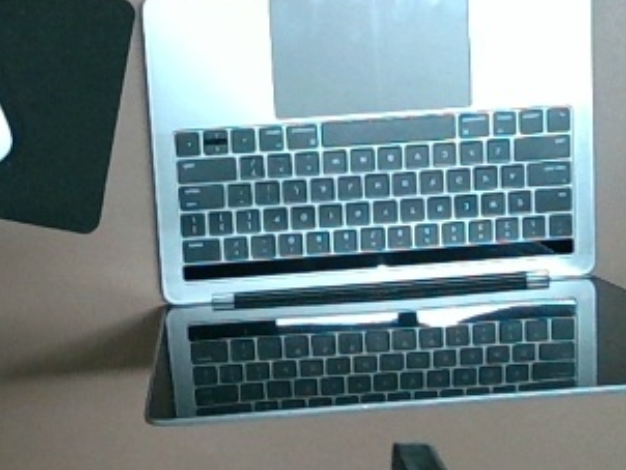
depth at the surface at 166,228 ... 0.54m
the surface at 378,228–the surface at 515,284 distance ... 0.11m
the surface at 378,228 distance from lens ... 0.57m
range to the surface at 515,284 ... 0.59m
farther one between the surface at 195,417 and the surface at 220,145 ... the surface at 220,145
